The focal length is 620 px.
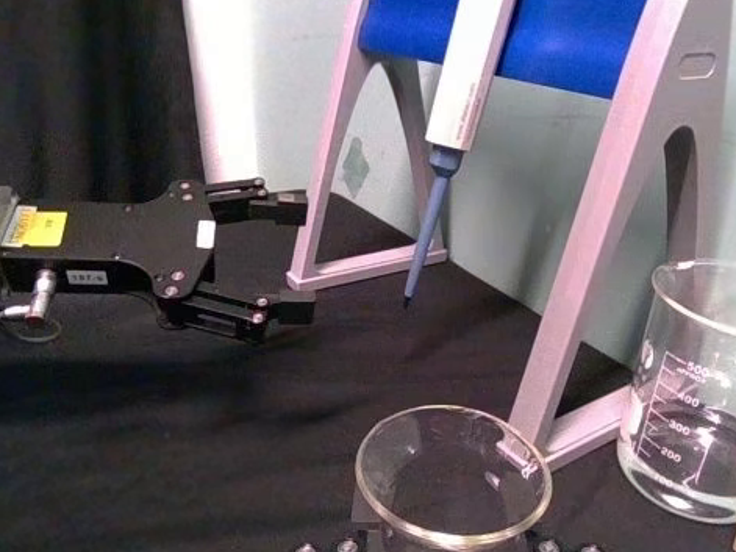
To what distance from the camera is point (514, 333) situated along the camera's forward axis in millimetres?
495

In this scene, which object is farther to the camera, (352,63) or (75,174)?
(75,174)

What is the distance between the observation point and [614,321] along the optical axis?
1.485ft

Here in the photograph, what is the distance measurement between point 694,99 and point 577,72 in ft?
0.20

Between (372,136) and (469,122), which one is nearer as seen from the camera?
(469,122)

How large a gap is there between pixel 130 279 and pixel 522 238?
33.6cm

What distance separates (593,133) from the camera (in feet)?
1.48

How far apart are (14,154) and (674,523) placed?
0.90 meters

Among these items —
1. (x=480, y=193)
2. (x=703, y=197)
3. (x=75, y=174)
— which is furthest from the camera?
(x=75, y=174)

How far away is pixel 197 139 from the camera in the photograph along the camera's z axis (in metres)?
1.00

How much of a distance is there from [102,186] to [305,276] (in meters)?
0.54

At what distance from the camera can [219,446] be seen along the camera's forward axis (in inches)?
14.39

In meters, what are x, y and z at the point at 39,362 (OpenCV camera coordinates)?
(-0.230, 0.061, 0.446)

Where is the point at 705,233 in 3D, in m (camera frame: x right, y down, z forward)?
(0.195, -0.025, 0.342)

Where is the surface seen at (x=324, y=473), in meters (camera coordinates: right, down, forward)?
(-0.024, 0.112, 0.346)

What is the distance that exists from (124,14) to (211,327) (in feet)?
2.47

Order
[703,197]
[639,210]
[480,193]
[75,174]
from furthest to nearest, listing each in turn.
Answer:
[75,174] → [480,193] → [639,210] → [703,197]

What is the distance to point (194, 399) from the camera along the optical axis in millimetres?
407

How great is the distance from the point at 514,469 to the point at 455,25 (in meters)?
0.28

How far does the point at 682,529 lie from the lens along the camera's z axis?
12.02 inches

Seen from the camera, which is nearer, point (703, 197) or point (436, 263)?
point (703, 197)

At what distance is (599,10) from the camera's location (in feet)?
1.00

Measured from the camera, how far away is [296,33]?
2.750 feet
